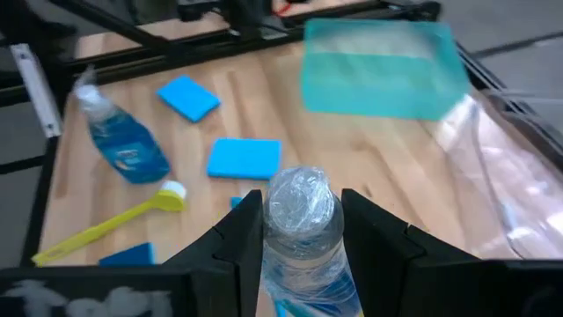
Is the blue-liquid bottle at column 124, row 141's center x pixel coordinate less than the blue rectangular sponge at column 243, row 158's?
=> yes
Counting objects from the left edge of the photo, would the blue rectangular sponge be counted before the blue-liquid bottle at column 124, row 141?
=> no
